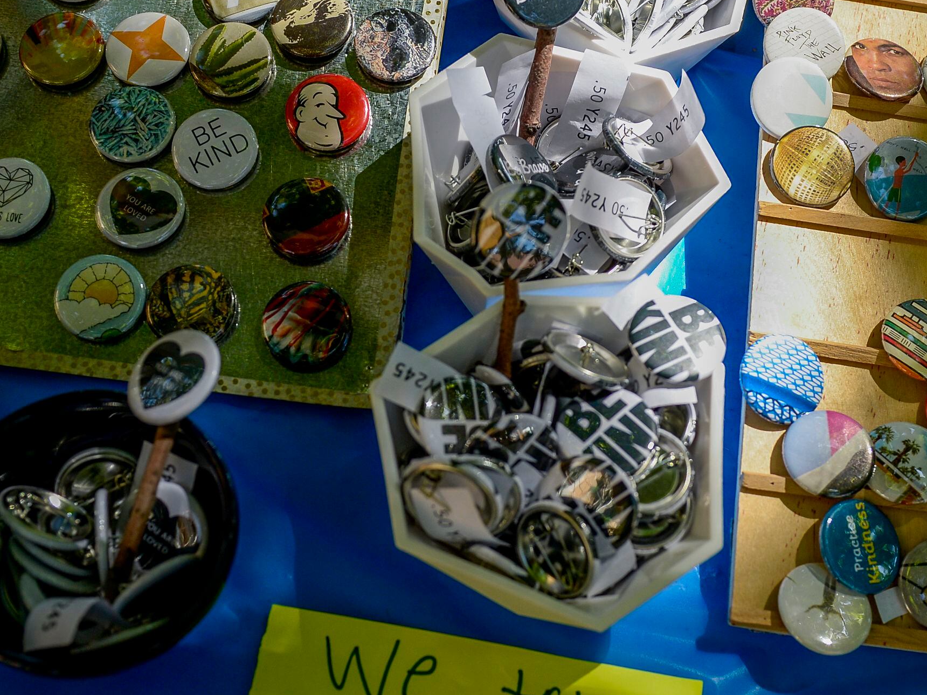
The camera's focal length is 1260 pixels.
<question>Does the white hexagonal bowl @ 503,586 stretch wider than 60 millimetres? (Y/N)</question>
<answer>Y</answer>
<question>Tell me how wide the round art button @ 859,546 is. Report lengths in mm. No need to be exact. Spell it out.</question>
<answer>Twenty-nine millimetres</answer>
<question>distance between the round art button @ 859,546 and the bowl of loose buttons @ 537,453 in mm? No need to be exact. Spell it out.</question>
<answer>One hundred forty-four millimetres</answer>
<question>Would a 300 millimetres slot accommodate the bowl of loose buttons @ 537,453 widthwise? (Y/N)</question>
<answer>Y</answer>
